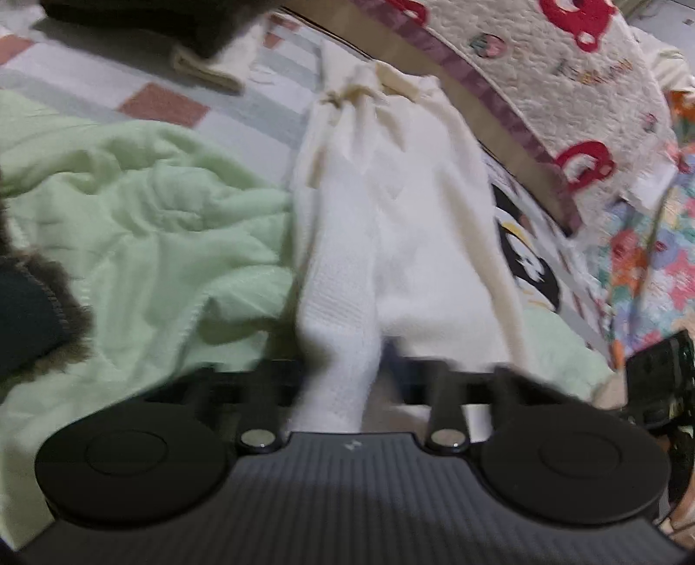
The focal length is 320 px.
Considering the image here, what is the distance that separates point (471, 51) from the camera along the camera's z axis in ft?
1.756

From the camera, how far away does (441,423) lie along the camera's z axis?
71mm

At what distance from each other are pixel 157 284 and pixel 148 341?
0.028m

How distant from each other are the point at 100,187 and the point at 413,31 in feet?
2.143

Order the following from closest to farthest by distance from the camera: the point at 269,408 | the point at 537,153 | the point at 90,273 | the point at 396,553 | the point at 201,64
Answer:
the point at 396,553 < the point at 269,408 < the point at 90,273 < the point at 201,64 < the point at 537,153

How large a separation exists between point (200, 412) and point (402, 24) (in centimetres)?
71.6

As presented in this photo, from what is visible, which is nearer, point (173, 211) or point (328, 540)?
point (328, 540)

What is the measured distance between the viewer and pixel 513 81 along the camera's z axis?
57.4 cm

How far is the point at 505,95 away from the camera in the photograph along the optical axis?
605 millimetres

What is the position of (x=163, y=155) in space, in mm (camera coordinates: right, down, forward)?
(-107, -72, 154)

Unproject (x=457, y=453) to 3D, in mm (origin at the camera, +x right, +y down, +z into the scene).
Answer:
(23, 38, 61)

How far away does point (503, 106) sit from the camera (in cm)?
62.8

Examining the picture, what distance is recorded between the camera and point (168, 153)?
0.511 feet

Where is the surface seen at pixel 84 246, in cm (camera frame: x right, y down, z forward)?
(-12.8, -1.7, 11.7)

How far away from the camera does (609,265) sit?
0.836m

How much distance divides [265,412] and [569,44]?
867 mm

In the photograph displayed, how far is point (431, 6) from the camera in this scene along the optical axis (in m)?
0.463

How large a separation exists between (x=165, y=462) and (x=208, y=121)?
276mm

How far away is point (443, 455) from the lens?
0.202ft

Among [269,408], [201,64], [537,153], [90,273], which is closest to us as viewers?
[269,408]

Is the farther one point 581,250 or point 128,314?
point 581,250
